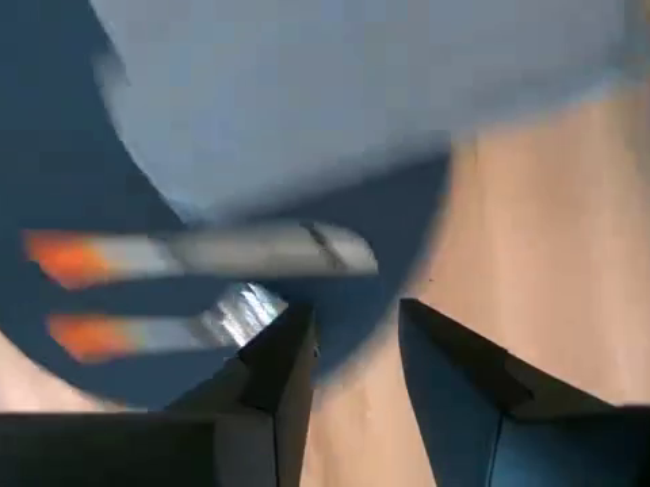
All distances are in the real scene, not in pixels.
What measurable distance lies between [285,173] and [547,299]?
148mm

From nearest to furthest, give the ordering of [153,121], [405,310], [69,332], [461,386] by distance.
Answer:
[461,386], [405,310], [153,121], [69,332]

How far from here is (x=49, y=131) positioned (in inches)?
10.96

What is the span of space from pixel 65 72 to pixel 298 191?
6.51 inches

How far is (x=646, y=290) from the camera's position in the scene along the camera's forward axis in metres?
0.20

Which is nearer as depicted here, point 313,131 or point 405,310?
point 405,310

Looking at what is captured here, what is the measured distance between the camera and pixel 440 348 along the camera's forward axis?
0.08m

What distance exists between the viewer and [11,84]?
0.913 ft

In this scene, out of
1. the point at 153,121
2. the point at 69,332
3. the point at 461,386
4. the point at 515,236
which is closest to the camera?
the point at 461,386

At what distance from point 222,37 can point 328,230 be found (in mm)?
117

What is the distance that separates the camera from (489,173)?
0.692 feet

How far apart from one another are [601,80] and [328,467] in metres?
0.26

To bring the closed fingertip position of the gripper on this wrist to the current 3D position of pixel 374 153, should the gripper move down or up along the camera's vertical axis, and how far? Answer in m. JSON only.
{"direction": "up", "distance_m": 0.064}

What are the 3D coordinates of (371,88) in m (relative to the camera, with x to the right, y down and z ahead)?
(0.023, -0.076, 0.216)

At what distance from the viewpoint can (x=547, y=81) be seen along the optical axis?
195 millimetres

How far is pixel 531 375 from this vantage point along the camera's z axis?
68 mm

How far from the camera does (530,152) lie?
0.668ft

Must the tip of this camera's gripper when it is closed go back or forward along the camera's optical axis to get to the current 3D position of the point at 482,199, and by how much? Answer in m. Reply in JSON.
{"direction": "forward", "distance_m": 0.105}

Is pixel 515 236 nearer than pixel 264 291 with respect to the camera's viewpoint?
Yes

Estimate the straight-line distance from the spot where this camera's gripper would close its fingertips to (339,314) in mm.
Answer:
141

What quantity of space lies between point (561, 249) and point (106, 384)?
306mm

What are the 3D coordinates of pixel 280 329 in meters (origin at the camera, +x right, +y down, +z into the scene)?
(-0.009, 0.017, 0.085)

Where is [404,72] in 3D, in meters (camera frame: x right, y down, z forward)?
(0.038, -0.082, 0.210)

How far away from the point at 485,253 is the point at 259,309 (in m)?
0.13

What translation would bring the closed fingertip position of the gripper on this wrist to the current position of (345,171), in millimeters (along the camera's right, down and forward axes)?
(2, -56, 120)

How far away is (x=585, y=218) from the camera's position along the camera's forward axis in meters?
0.20

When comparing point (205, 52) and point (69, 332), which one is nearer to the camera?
point (205, 52)
